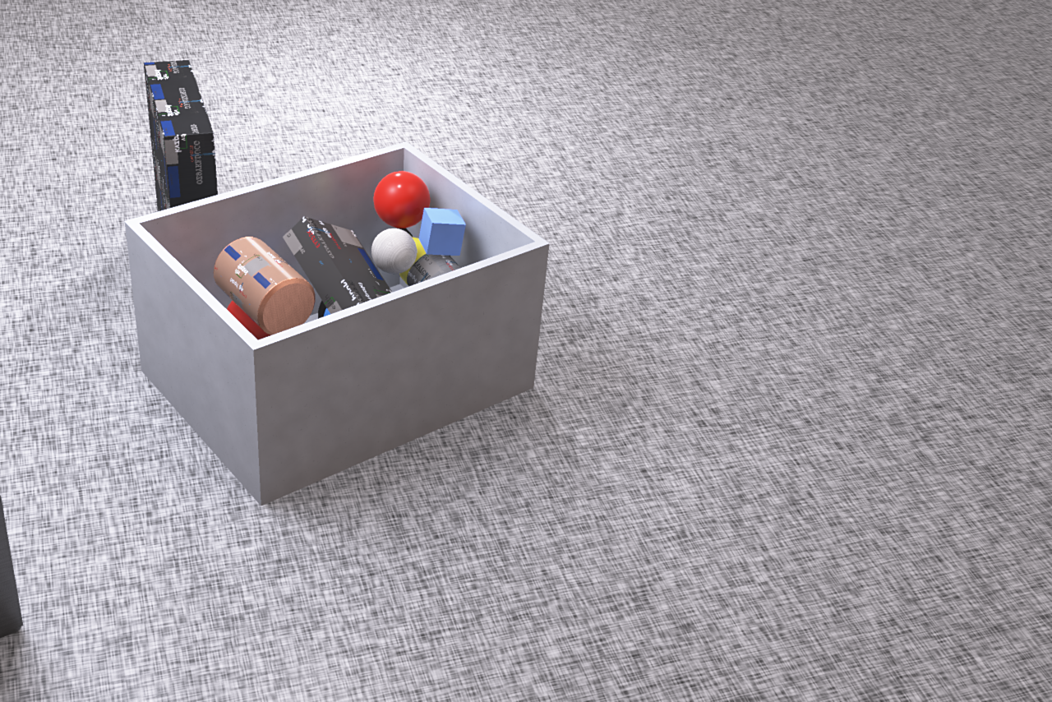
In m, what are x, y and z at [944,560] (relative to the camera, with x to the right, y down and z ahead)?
(0.481, 0.240, 1.510)

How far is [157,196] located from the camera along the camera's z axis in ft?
6.186

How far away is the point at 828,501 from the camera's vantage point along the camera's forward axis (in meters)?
1.576

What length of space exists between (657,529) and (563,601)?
163mm

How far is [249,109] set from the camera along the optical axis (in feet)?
7.458

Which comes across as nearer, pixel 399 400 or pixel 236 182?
pixel 399 400

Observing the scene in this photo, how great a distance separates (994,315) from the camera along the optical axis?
194.0 centimetres

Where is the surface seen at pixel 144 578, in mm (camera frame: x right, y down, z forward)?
(-403, 240, 1387)

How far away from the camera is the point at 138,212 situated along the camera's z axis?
6.472 feet

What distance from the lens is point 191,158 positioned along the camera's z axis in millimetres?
1652

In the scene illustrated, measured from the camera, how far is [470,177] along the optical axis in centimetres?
214.3

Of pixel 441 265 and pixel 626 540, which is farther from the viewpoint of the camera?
pixel 441 265

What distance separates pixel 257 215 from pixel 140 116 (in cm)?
69.5

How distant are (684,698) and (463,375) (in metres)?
0.487

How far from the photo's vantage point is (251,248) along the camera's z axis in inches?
59.20

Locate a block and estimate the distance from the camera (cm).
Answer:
(441,232), 163.5 cm

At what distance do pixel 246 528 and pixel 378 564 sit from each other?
0.156 metres

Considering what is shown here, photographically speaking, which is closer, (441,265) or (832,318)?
(441,265)

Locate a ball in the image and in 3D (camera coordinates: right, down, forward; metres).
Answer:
[394,251], at (-0.162, -0.123, 1.617)
